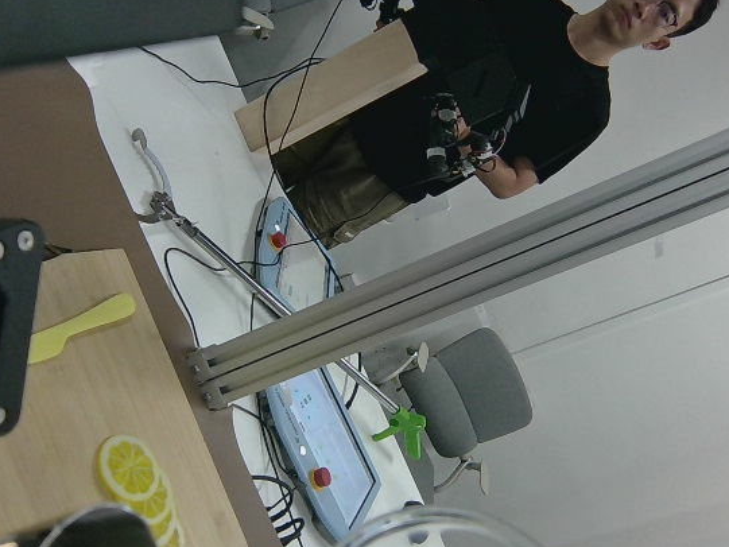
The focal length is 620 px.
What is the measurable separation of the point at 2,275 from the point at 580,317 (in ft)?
8.100

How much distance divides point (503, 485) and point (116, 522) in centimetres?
271.3

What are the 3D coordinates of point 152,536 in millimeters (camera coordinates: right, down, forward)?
(-52, 65, 155)

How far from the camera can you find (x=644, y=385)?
2412 millimetres

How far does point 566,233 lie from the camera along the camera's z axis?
55.1cm

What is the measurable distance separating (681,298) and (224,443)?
2.127 metres

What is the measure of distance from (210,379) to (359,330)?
0.176m

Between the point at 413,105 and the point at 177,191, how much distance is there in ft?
2.436

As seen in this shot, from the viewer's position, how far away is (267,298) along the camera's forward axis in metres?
1.028

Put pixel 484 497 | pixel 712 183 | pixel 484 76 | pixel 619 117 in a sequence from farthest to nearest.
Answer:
1. pixel 484 497
2. pixel 619 117
3. pixel 484 76
4. pixel 712 183

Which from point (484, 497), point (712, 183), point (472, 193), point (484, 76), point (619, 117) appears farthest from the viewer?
point (484, 497)

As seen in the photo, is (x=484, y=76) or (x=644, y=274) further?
(x=644, y=274)

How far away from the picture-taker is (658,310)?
235.1 centimetres

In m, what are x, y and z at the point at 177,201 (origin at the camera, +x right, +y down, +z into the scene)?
(-0.293, -0.113, 0.980)

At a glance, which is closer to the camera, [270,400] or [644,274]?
[270,400]

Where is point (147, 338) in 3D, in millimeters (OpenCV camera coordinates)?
(-212, 64, 614)

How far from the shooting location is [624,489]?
2.500 m

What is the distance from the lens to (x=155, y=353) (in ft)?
2.018

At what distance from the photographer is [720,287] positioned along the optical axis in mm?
2277

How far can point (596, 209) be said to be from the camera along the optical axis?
0.541m

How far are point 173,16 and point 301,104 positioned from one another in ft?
3.978

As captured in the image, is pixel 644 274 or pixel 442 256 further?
pixel 644 274

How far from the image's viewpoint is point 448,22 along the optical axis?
1154 millimetres
